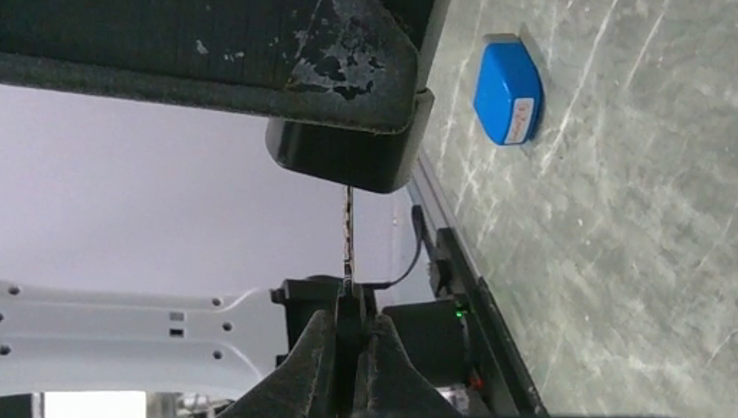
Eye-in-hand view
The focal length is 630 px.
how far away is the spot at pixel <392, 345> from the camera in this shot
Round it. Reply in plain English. Depth: 11cm.
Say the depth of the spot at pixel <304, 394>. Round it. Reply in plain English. I'd estimate 9cm.
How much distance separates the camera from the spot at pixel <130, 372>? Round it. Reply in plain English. The camera is 36cm from the spot at pixel <130, 372>.
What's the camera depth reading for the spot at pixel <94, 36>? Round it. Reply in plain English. I'd estimate 9cm.
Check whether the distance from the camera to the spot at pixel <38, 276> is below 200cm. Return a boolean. True
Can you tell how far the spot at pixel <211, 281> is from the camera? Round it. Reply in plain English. About 75cm.
